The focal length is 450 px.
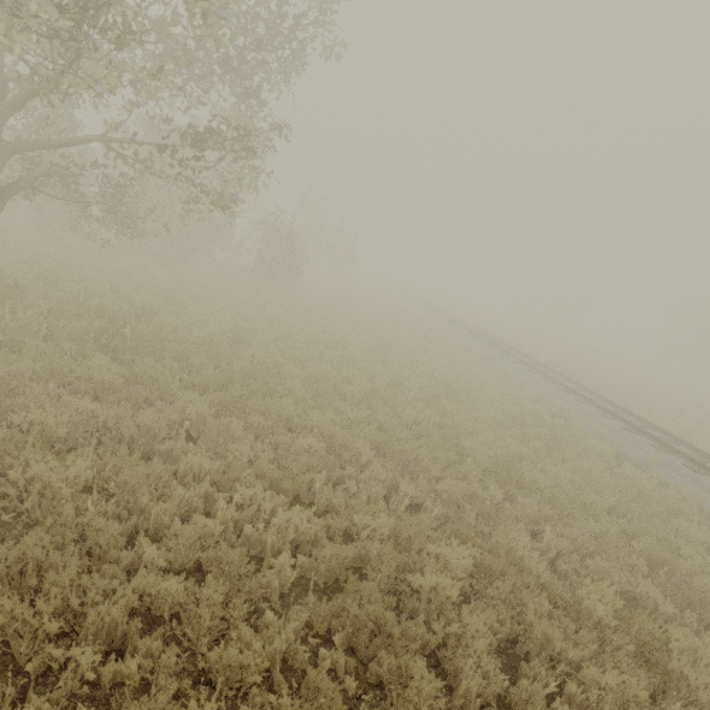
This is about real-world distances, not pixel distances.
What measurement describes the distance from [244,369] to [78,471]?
5.21m

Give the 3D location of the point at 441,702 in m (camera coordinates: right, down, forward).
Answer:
(0.76, 3.10, 3.96)

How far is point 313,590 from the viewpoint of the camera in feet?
16.9

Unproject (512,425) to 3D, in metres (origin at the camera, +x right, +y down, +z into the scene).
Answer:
(4.28, 1.99, 12.74)

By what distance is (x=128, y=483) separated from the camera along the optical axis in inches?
212

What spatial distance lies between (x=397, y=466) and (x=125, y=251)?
17.9 meters

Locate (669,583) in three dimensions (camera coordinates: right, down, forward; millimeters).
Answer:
(4698, 3450, 7009)

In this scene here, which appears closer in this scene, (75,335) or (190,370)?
(75,335)

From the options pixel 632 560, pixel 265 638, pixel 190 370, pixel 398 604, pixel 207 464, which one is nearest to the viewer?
pixel 265 638

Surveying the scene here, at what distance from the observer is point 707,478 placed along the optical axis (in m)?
12.9

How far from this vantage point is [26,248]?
51.0 feet

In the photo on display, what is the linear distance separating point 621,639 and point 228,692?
188 inches

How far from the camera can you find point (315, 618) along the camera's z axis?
460cm

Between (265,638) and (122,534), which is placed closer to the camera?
(265,638)

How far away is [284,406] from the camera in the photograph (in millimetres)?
8632

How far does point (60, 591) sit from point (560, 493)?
7875 millimetres

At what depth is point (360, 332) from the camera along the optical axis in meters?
18.4

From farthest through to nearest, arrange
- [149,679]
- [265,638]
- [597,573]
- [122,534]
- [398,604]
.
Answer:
[597,573]
[398,604]
[122,534]
[265,638]
[149,679]

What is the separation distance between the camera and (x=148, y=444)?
6523 millimetres

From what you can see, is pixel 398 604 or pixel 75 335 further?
pixel 75 335

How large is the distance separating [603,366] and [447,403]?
28385 millimetres

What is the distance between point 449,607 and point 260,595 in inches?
85.8
